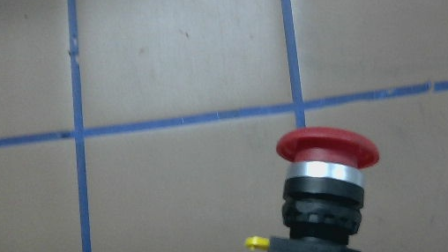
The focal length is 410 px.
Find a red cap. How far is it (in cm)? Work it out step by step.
Location: (309, 144)
Opposite edges: (278, 141), (378, 151)
Span in pixels = √((378 − 278)² + (151 − 141)²) = 100 px
True span ≈ 3.6 cm
Distance = focal length × true span ÷ span in pixels = 410 × 3.6 ÷ 100 = 14.8 cm
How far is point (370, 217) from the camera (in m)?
0.401
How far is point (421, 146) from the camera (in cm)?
40.2
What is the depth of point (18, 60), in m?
0.460
